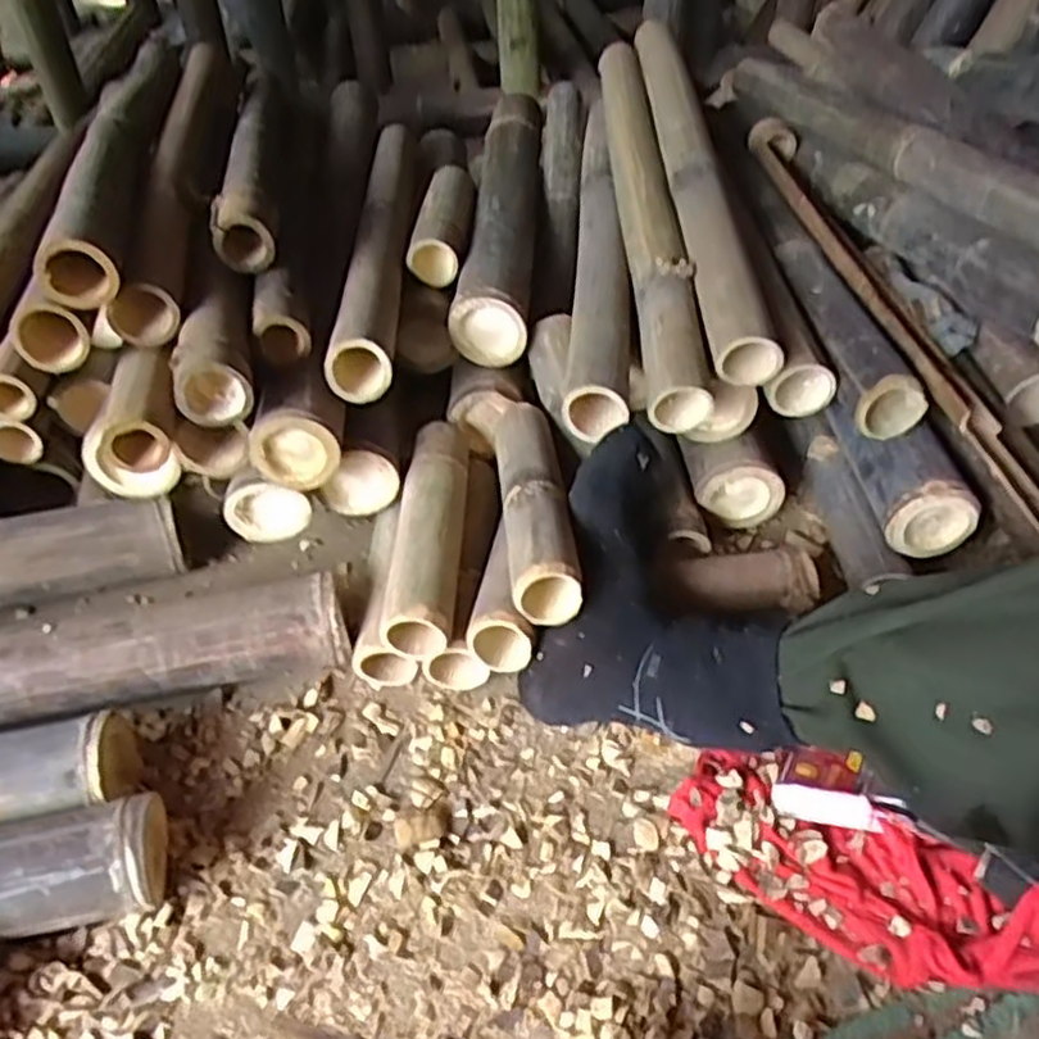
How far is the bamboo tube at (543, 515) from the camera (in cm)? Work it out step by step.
Edges: (525, 402), (550, 627)
Actual size ≈ 18.5 cm
Size in pixels = √((550 − 525)² + (627 − 402)²) = 226 px
Focal length ≈ 890 px
Depth = focal length × actual size ÷ size in pixels = 890 × 18.5 ÷ 226 = 72.9 cm
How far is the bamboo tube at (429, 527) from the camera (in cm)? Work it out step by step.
Edges: (447, 421), (411, 657)
Actual size ≈ 20.4 cm
Size in pixels = √((447 − 411)² + (657 − 421)²) = 239 px
Depth = focal length × actual size ÷ size in pixels = 890 × 20.4 ÷ 239 = 76.0 cm
